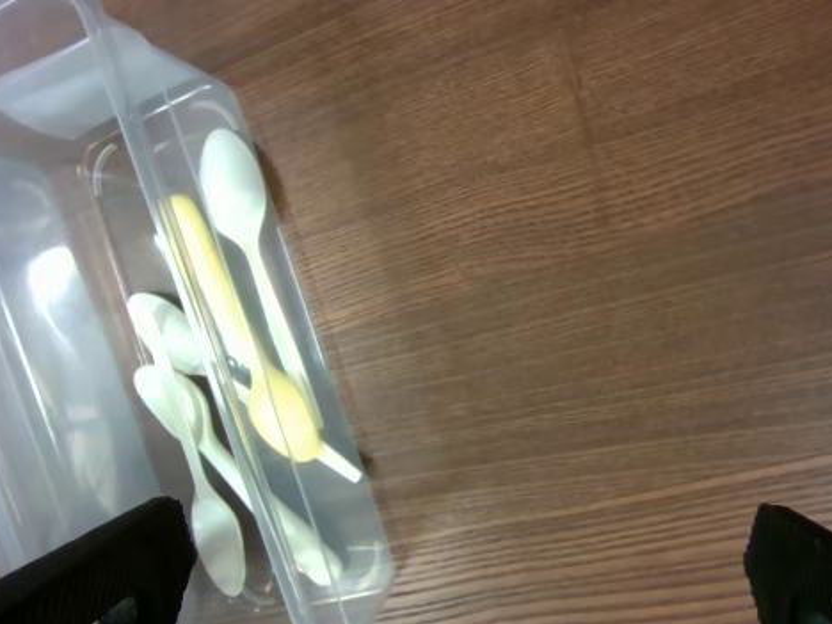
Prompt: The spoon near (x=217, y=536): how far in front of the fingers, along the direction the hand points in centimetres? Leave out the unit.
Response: 16.8

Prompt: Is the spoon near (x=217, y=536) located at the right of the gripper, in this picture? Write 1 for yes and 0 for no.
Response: 0

